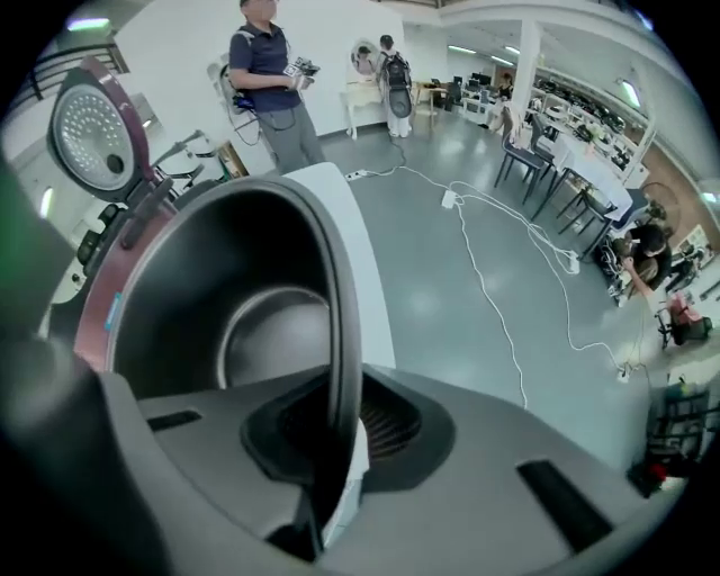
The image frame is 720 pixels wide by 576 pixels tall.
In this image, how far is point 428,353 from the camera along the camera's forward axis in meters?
0.804

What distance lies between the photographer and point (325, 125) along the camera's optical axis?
7.337 feet

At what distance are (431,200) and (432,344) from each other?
45.76 inches

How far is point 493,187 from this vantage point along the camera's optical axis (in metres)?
1.335

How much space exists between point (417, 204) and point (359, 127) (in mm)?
2332

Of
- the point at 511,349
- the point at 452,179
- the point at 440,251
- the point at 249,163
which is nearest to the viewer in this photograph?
the point at 511,349

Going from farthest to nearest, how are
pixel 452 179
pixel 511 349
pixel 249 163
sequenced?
pixel 249 163 → pixel 452 179 → pixel 511 349

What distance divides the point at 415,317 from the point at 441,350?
0.221m

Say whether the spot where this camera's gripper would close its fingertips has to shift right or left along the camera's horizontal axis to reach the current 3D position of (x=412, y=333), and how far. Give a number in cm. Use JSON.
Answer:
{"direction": "right", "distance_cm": 29.5}

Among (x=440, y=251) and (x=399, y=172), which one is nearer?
(x=440, y=251)

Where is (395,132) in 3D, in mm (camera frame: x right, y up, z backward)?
(579, 2355, -2115)

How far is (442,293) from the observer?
3.078ft

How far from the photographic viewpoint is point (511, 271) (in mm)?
925

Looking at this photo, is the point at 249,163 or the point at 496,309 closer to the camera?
the point at 496,309

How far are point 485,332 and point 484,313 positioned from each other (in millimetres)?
112

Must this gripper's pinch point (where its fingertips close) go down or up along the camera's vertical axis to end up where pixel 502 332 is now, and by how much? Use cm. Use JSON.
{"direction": "down", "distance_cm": 22.8}

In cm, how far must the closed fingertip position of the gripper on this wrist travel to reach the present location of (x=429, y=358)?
84.8

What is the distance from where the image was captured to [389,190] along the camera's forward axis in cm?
144.6

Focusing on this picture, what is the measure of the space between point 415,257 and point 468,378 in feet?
2.541

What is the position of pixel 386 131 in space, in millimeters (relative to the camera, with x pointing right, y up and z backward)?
(476, 2575, -2301)

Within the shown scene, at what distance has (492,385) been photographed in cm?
66.6

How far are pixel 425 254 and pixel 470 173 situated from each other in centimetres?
133.0

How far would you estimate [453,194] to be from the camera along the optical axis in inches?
51.50

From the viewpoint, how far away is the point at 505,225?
110.0 centimetres

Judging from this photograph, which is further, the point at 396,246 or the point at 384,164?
the point at 384,164

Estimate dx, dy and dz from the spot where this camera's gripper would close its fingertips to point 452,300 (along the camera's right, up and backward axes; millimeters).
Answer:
(552, -52, -800)

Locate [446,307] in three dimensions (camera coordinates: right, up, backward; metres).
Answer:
(0.496, -0.141, -0.896)
